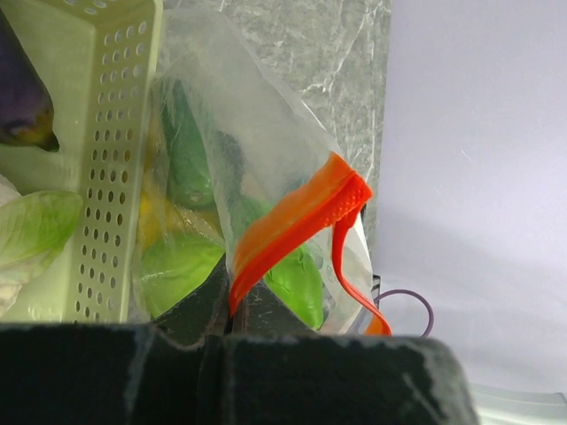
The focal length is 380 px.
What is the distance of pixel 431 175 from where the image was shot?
2.216 feet

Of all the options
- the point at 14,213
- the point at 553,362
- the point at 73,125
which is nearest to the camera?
the point at 14,213

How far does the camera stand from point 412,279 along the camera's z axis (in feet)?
2.327

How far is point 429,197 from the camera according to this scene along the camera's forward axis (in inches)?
26.78

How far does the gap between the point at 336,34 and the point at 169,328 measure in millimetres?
570

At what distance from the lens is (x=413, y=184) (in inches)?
27.42

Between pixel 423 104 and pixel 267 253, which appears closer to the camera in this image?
pixel 267 253

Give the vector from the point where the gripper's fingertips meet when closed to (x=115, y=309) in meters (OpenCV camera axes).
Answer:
(-0.099, 0.048, 0.105)

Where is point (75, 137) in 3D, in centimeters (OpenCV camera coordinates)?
(-16.5, -5.9, 29.1)

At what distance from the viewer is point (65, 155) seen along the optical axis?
286 millimetres

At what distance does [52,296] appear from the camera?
0.288 m

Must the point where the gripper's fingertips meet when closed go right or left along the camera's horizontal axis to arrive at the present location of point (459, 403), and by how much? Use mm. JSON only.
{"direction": "right", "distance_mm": 31}

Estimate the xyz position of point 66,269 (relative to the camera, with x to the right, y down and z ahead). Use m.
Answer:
(-0.174, 0.046, 0.293)

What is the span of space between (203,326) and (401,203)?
678 mm

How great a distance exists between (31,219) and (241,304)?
17.1 cm

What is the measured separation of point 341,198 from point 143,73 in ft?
0.732

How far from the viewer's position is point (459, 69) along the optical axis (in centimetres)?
63.8

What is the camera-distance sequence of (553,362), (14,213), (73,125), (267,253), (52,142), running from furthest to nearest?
(553,362), (73,125), (52,142), (14,213), (267,253)

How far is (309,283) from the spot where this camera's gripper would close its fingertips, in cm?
6.3

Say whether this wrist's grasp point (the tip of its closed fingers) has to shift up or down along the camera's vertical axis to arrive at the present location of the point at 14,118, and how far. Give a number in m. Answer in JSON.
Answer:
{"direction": "up", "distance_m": 0.075}

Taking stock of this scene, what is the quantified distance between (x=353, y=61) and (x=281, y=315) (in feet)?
1.942

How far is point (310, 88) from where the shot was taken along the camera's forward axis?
527mm

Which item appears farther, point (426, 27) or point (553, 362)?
point (426, 27)

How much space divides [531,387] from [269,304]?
0.679 meters

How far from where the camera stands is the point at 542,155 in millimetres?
576

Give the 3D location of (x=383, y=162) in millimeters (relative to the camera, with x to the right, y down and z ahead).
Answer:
(184, -93, 727)
